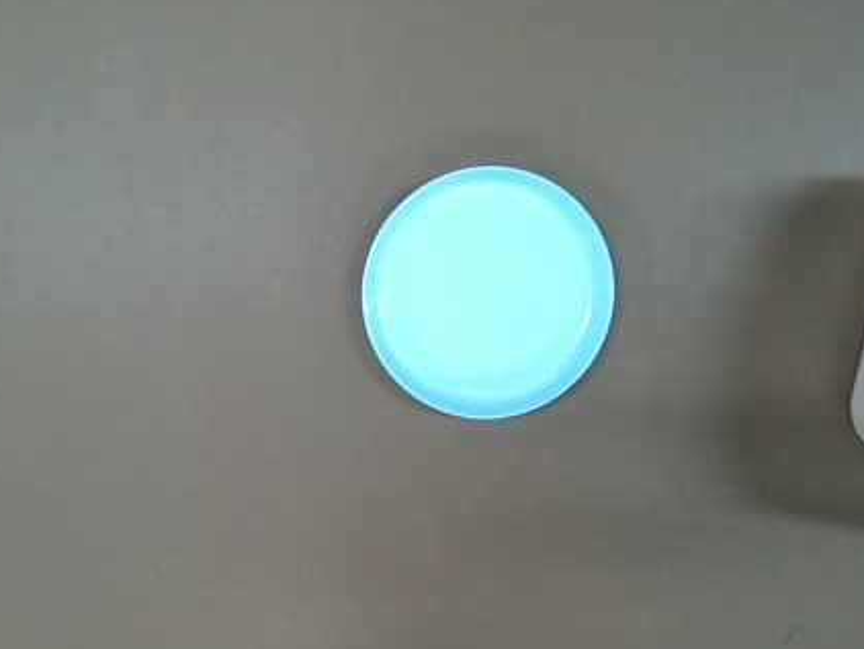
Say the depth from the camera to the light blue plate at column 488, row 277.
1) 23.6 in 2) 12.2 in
1
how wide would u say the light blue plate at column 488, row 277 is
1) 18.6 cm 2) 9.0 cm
1
